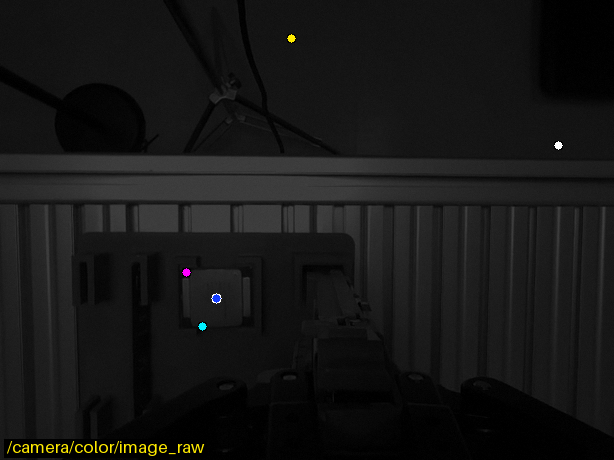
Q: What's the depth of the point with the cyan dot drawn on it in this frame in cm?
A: 27.2 centimeters.
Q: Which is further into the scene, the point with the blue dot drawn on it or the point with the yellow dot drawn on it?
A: The point with the yellow dot drawn on it.
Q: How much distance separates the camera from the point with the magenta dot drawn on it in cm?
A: 27.6 centimeters.
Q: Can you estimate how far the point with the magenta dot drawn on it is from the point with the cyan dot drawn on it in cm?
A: 4.0 centimeters.
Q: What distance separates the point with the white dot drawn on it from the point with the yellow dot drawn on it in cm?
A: 88.0 centimeters.
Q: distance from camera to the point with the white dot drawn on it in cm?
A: 116.5 centimeters.
